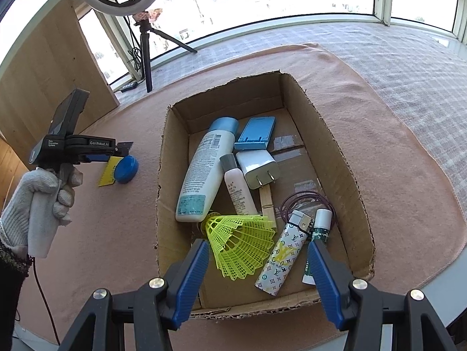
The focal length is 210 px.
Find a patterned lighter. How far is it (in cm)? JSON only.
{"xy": [285, 253], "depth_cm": 17.8}
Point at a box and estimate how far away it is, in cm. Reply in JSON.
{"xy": [305, 150], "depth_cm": 24.3}
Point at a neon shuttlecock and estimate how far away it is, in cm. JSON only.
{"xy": [240, 241], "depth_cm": 17.0}
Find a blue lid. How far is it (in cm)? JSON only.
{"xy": [125, 170], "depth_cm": 28.0}
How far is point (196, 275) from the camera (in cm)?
9.0
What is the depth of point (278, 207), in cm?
21.6
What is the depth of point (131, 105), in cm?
40.0
